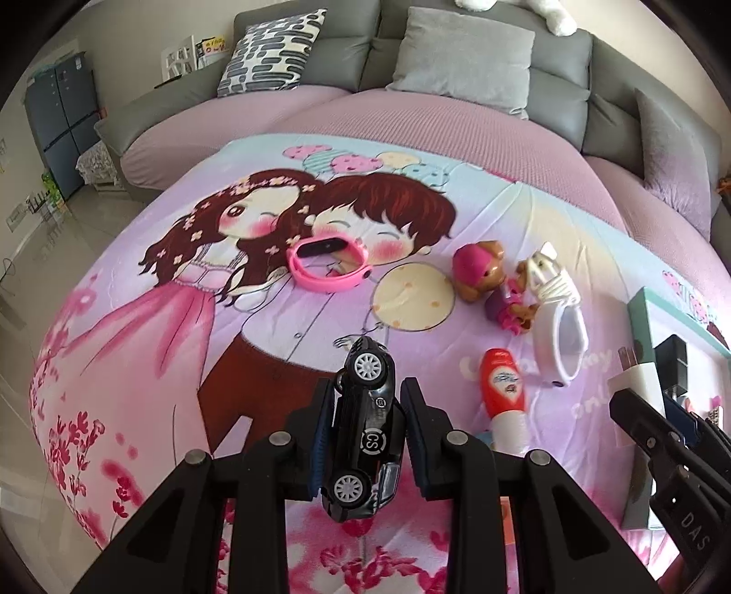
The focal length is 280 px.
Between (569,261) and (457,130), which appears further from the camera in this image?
(457,130)

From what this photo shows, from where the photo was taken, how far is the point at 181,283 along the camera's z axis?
0.697 ft

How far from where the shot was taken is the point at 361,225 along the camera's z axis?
24.5 cm

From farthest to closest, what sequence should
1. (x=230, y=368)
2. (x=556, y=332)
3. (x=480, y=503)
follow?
(x=230, y=368) > (x=556, y=332) > (x=480, y=503)

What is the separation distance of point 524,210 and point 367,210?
185mm

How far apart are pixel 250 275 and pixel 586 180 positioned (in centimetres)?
60.2

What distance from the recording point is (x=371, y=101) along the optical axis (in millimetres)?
523

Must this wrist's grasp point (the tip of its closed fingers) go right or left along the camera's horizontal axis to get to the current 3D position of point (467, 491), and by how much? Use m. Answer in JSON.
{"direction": "right", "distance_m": 0.025}

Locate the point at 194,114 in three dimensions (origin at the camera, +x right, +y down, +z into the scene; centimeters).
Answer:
(-58.5, -69.1, 64.6)

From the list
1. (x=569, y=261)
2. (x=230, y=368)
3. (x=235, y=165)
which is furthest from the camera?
(x=235, y=165)

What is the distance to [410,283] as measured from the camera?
0.215 metres

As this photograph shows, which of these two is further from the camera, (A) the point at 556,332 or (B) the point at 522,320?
(B) the point at 522,320

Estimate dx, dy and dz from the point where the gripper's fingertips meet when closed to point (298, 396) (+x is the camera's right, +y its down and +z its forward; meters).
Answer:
(-0.040, 0.015, 0.034)

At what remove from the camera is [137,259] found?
0.228 meters

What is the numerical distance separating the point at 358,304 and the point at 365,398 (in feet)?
0.381

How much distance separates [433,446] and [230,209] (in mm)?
289

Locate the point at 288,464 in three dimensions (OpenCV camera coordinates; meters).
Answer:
(-0.022, 0.043, 0.071)

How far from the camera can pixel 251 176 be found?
296 mm

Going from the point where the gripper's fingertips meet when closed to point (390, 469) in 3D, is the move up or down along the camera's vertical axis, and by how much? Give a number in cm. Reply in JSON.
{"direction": "down", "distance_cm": 2.0}

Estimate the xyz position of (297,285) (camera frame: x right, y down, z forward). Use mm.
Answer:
(-52, -23, 214)

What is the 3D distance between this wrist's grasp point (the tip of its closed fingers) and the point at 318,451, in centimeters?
5.5

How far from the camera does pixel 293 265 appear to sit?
0.686 feet

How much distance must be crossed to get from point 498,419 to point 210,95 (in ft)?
4.637

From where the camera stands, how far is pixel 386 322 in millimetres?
196

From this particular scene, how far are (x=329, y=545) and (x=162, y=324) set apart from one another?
200 millimetres

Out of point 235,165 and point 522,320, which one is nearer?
point 522,320

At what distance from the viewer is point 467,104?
0.537 metres
